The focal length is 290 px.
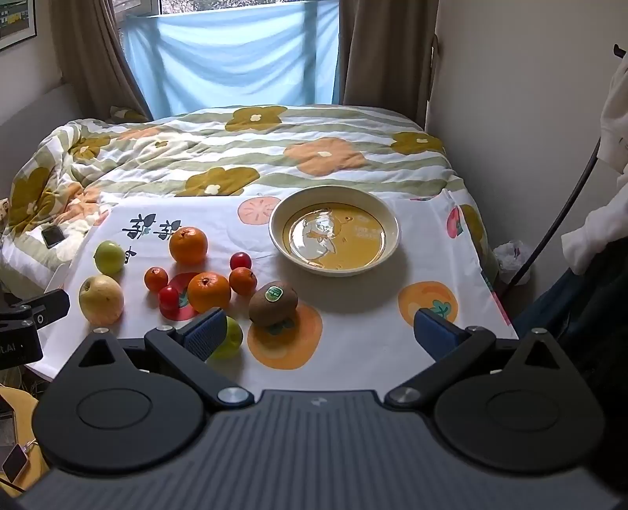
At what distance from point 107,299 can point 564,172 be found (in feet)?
3.466

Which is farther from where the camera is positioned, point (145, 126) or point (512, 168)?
point (145, 126)

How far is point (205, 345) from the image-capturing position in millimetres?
105

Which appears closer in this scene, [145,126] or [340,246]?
[340,246]

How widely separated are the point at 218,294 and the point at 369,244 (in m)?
0.238

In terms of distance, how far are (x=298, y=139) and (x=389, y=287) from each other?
2.858 ft

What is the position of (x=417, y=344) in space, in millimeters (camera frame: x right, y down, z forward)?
(125, 129, 338)

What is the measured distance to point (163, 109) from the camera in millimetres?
1558

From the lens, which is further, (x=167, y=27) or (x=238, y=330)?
(x=167, y=27)

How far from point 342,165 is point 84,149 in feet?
3.999

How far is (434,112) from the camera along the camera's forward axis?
53.93 inches

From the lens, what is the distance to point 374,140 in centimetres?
113.1

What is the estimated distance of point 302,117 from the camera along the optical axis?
125.5 centimetres

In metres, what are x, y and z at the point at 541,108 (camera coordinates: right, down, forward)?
(0.688, -0.413, 0.633)

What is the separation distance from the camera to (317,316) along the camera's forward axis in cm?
36.9

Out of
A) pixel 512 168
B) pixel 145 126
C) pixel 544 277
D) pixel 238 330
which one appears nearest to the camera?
pixel 238 330

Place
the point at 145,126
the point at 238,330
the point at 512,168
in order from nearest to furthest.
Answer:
the point at 238,330 < the point at 512,168 < the point at 145,126

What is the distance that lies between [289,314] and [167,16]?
1810mm

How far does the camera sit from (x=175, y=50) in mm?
1309

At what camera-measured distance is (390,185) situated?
90.4cm

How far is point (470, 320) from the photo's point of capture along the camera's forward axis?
0.339 metres

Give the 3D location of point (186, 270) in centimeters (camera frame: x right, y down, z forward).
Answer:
(-20.0, 4.3, 41.4)

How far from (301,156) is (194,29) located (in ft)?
3.764
